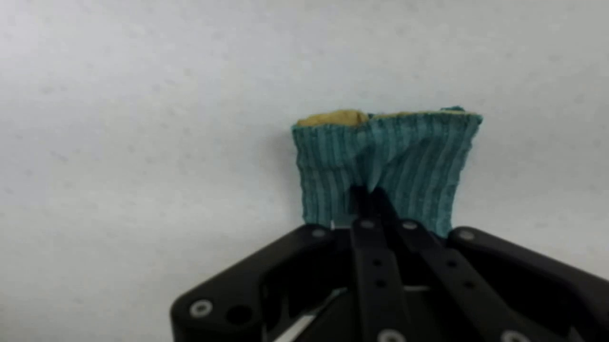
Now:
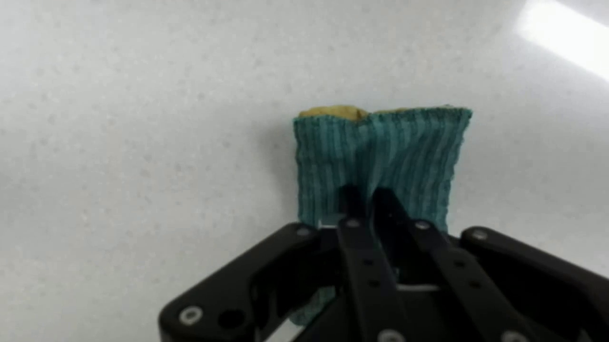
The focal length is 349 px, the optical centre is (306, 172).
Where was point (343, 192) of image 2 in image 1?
moved
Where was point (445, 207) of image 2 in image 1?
moved
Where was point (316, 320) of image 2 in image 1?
on the gripper
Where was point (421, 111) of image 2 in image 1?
moved
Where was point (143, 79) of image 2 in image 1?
[259, 58]
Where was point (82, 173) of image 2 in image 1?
[234, 173]
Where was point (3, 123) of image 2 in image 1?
[147, 152]
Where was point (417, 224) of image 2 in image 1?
on the gripper
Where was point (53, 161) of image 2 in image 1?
[204, 171]
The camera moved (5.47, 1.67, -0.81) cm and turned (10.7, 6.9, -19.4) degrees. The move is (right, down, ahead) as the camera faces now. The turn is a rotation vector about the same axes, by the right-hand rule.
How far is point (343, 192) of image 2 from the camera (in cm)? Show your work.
Match in image 1: it moved, so can't triangulate
Depth ≈ 16.2 cm
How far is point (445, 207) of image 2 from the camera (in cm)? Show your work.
Match in image 1: it moved, so can't triangulate
Depth ≈ 17.0 cm
